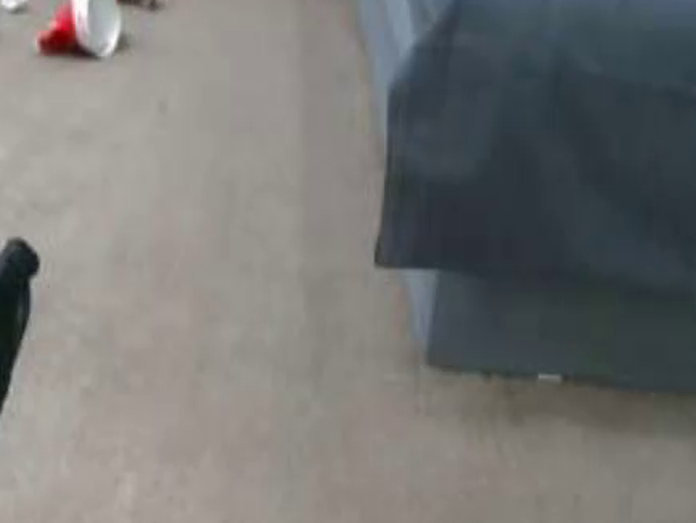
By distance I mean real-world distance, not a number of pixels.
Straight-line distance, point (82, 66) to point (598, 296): 854 millimeters.
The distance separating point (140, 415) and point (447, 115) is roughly 301 millimeters.
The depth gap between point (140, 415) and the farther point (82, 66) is 567 millimeters.
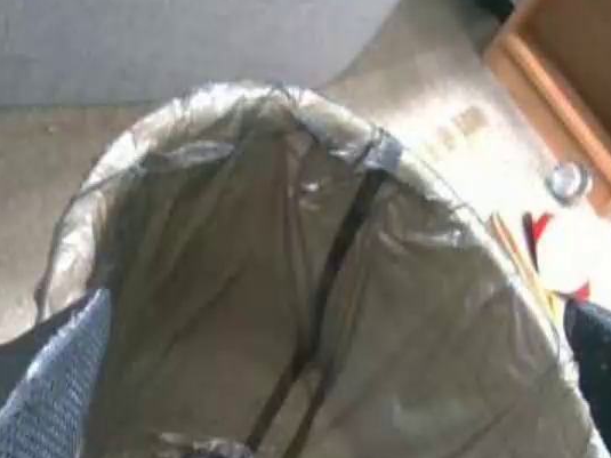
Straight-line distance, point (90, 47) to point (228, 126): 316 millimeters.
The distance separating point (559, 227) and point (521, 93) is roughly 403 millimeters.
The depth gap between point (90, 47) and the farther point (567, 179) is 646 millimeters.
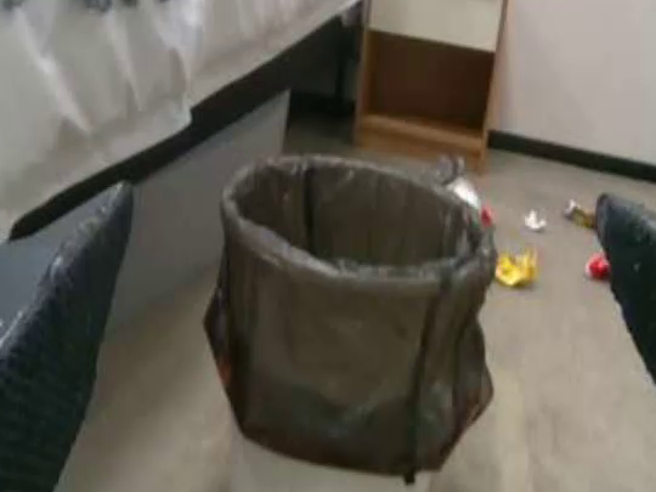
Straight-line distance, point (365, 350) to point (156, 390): 362 millimeters.
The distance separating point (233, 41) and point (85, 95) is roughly 337 millimeters.
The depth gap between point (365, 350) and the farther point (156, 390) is 266 millimeters.
